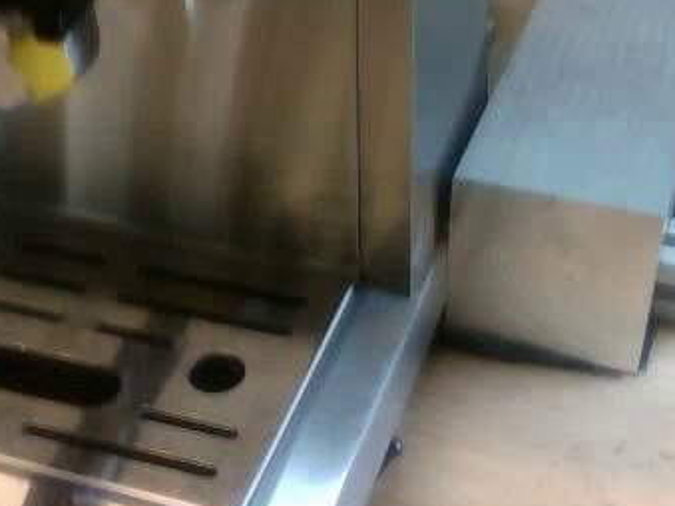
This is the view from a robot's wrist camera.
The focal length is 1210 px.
Input: Checking: how far is the point at column 237, row 349 from my camera right now (cm)? A rough figure will do. Write numbers in words.
Output: Forty-one centimetres
Input: Report the depth value at the point at column 672, row 461. Use cm. A rough figure will do. Write numbers in words.
Output: Forty-four centimetres
Input: Give the depth of the point at column 528, row 142 relative to the camera. Use cm. A rough figure will do. Write numbers in words.
Output: Forty-six centimetres
Input: Measure how far the point at column 672, row 461 and the point at column 437, row 467 are from each other. Use cm. A rough figure will do. Write numbers in words.
Output: Eight centimetres
Input: Give me the depth of the point at column 437, row 467. Use cm. A rough figure will do. Write numbers in words.
Output: Forty-four centimetres
Input: What distance separates the point at column 325, row 399 from the camera (cm)? A rough figure will do. Write numbers in words.
Output: Thirty-nine centimetres
Input: Distance from the point at column 66, row 152 to the point at column 528, row 142 (cm)? A rough figure will do. Write numbers in words.
Output: Seventeen centimetres
Input: distance camera the point at column 66, row 152
Use cm. A rough figure will do. Write numbers in words.
Output: Forty-five centimetres
